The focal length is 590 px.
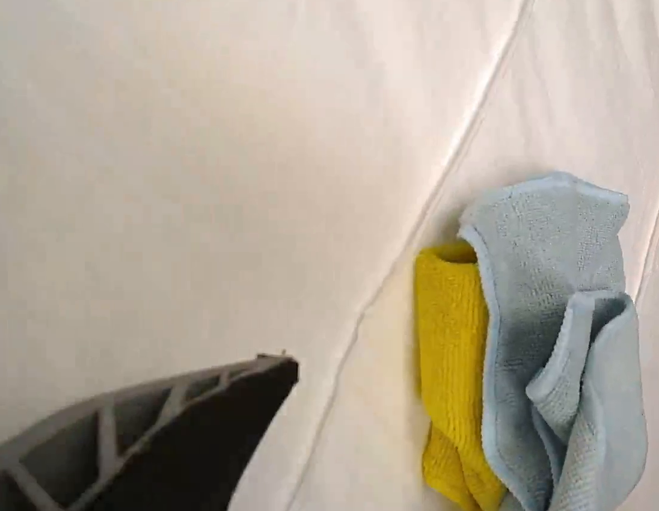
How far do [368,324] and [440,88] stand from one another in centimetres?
10.2

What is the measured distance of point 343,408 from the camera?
8.41 inches

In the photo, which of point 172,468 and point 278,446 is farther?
point 278,446

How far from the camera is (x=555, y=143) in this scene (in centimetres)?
29.4

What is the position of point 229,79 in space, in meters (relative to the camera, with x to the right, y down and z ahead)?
(-0.031, -0.053, 0.182)

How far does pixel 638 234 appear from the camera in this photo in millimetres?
368

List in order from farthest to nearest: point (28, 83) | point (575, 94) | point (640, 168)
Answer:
point (640, 168)
point (575, 94)
point (28, 83)

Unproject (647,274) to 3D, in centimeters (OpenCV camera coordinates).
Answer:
(22.4, 1.6, 38.2)

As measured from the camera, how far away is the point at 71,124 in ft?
0.51

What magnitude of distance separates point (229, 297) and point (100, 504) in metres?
0.11

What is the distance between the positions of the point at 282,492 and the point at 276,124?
12.0 centimetres

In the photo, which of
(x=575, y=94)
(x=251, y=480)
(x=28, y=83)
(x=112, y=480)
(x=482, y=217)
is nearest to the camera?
(x=112, y=480)

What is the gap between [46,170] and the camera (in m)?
0.15

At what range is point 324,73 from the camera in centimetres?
20.3

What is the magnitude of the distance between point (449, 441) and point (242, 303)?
0.344 feet

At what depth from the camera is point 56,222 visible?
15.5 centimetres

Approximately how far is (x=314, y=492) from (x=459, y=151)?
0.478ft

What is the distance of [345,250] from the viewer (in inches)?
8.39

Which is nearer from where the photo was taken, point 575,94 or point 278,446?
point 278,446

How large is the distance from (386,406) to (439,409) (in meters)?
0.02

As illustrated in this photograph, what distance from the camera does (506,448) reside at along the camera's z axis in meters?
0.21

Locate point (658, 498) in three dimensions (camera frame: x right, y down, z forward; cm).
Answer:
(27.4, 21.6, 45.5)
